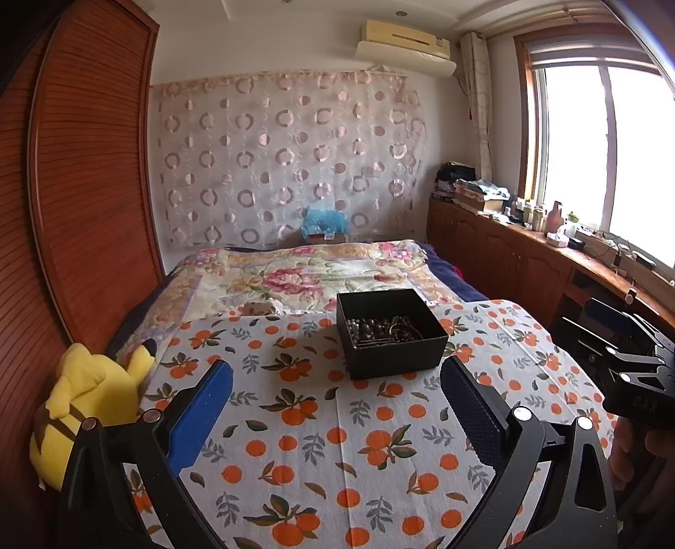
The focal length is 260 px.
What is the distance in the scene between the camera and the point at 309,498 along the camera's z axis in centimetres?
18.0

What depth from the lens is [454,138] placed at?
196.9 centimetres

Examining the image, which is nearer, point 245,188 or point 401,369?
point 401,369

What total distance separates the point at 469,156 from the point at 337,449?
2527 mm

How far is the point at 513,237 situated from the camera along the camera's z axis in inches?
51.57

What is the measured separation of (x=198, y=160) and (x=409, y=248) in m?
1.746

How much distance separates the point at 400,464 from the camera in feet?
0.696

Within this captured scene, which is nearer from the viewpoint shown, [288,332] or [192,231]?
[288,332]

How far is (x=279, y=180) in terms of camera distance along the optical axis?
1.926 m

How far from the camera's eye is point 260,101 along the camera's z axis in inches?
62.32

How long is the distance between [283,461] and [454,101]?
2741 millimetres

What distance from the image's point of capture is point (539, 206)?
141.4cm

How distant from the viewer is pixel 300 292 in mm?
1087

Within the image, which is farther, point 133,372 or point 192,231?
point 192,231

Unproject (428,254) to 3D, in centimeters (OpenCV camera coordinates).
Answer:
(55.3, -20.0, 149.4)

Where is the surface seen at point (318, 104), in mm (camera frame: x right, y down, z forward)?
(-150, -1440, 1686)

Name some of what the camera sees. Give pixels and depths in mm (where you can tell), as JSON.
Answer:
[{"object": "low wooden cabinet", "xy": [506, 262], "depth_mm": 1403}, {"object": "window", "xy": [590, 148]}, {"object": "yellow plush toy", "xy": [93, 401]}]

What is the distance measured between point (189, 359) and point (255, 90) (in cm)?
207.5
